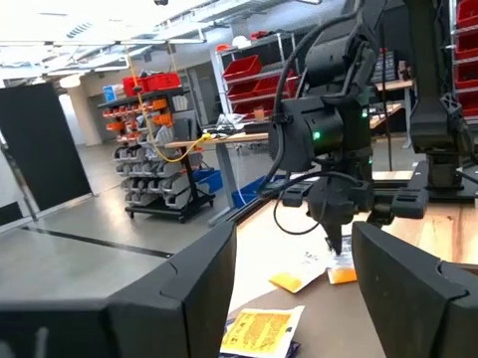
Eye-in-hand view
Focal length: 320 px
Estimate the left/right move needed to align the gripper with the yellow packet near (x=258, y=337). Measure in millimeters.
About 19 millimeters left.
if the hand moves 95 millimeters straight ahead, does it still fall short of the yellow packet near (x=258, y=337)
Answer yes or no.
yes
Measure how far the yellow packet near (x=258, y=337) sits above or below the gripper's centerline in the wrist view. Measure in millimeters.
Target offset 205 millimeters down.
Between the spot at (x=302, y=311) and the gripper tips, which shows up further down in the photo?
In the photo, the spot at (x=302, y=311) appears further down.
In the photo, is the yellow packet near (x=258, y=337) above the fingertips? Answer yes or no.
No.
